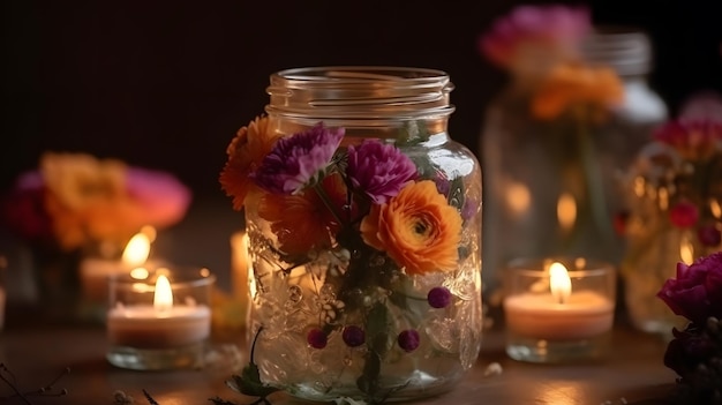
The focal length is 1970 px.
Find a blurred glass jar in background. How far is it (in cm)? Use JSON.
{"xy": [566, 149], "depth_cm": 105.6}
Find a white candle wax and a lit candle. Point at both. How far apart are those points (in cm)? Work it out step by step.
White candle wax: at (558, 315), depth ≈ 89.0 cm
Lit candle: at (158, 320), depth ≈ 89.2 cm
Gap in the image plane ≈ 18.1 cm
Depth gap = 89.2 − 89.0 = 0.2 cm
Straight-line distance = √(gap in the image plane² + depth gap²) = √(18.1² + 0.2²) = 18.1 cm
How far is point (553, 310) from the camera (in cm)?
89.2
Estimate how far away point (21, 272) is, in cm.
111.0
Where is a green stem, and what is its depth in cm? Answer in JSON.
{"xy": [593, 180], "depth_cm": 105.6}
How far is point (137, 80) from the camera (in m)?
1.396
